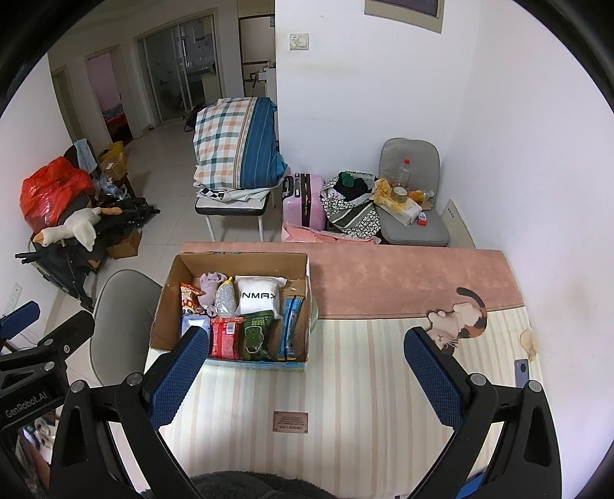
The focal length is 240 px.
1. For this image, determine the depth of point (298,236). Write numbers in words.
One hundred nineteen centimetres
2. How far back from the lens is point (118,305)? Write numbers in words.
Forty-seven centimetres
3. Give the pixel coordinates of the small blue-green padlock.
No small blue-green padlock in this image
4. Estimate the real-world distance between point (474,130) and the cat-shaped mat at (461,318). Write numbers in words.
Eighty-six centimetres
